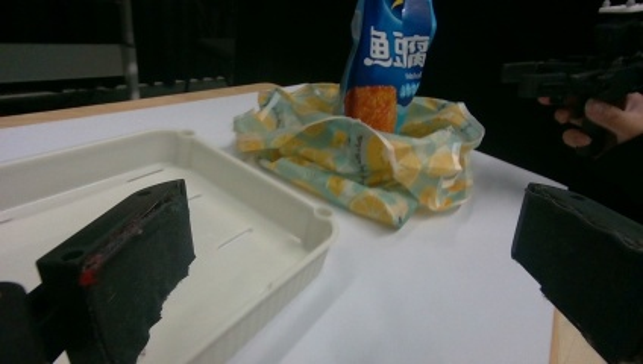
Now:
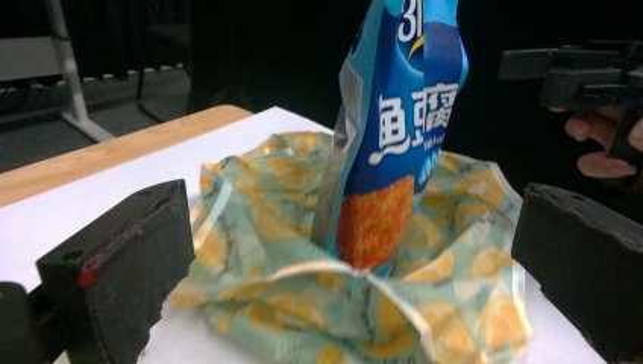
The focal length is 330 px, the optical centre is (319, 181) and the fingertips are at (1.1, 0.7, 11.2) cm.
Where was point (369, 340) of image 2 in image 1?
[361, 176]
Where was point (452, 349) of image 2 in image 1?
[408, 167]
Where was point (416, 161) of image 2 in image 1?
[396, 77]
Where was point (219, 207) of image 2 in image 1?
[272, 103]
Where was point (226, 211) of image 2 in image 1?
[277, 105]
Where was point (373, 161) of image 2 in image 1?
[366, 63]
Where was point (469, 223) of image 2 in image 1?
[436, 129]
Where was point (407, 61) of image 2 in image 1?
[390, 11]
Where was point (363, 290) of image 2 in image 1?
[357, 136]
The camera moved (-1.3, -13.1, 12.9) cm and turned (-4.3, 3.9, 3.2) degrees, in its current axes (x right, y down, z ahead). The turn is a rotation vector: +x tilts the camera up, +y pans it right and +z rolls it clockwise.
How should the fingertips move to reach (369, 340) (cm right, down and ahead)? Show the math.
Match in image 1: (361, 176)
Lens distortion: small
Without the rotation = (361, 176) rotated by (4.3, -3.9, -3.2) degrees = (337, 150)
Disparity in y = 150 - 340 = -190 px
Pixels from centre = 150 - 181 = -31 px
Depth = (focal length · move down - pixels from centre · move ahead) / disparity = (330 · (-13.1) - (-31) · 12.9) / (-190) = (-4323 - (-399.9)) / (-190) = -3923.1 / (-190) = 20.6 cm
Right of the camera = (x - centre x) · depth / focal length = (369 - 319) · 20.6 / 330 = 3.1 cm
Down from the camera = (y - centre y) · depth / focal length = (340 - 181) · 20.6 / 330 = 9.9 cm
From the fingertips = (right, down, depth) - fingertips = (3.1, 9.9, 20.6) - (1.1, 0.7, 11.2) = (2.0, 9.2, 9.4) cm
Would the fingertips close on that exact spot? no
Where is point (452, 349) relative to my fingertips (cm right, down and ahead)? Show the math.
Match in image 1: (408, 167)
Lens distortion: small
Without the rotation = (408, 167) rotated by (4.3, -3.9, -3.2) degrees = (383, 138)
Disparity in y = 138 - 349 = -211 px
Pixels from centre = 138 - 181 = -43 px
Depth = (focal length · move down - pixels from centre · move ahead) / disparity = (330 · (-13.1) - (-43) · 12.9) / (-211) = (-4323 - (-554.7)) / (-211) = -3768.3 / (-211) = 17.9 cm
Right of the camera = (x - centre x) · depth / focal length = (452 - 319) · 17.9 / 330 = 7.2 cm
Down from the camera = (y - centre y) · depth / focal length = (349 - 181) · 17.9 / 330 = 9.1 cm
From the fingertips = (right, down, depth) - fingertips = (7.2, 9.1, 17.9) - (1.1, 0.7, 11.2) = (6.1, 8.4, 6.7) cm
Would the fingertips close on that exact spot? no
